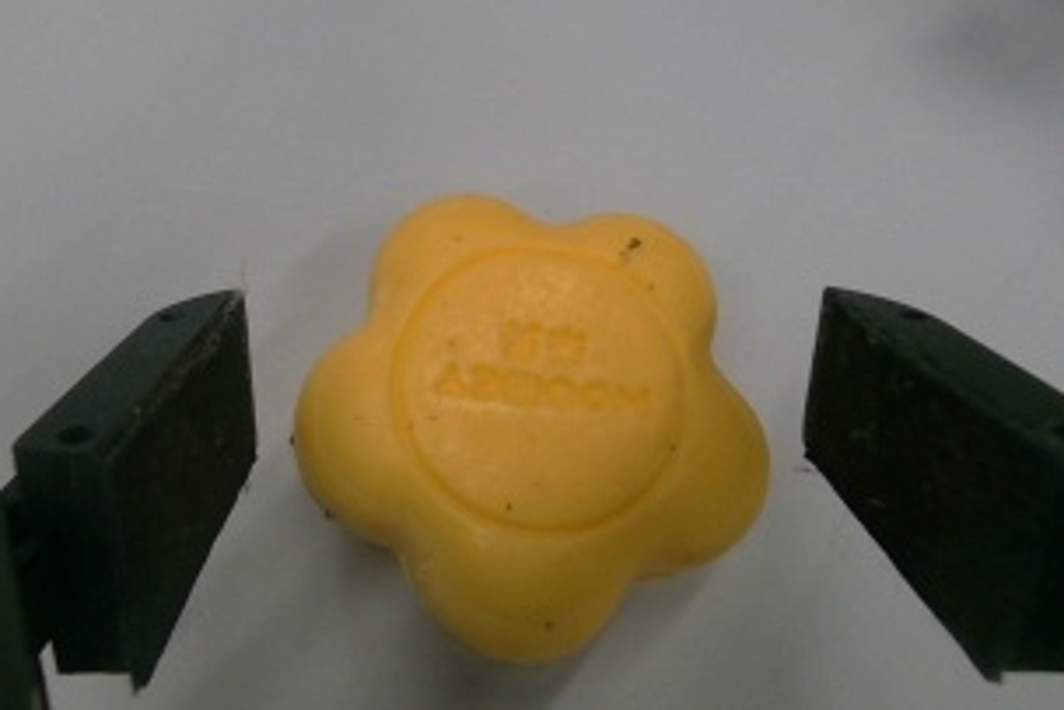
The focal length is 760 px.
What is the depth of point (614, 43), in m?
0.164
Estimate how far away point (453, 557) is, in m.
0.092
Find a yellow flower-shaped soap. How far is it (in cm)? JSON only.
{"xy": [530, 438], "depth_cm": 9.6}
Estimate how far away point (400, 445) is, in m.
0.096
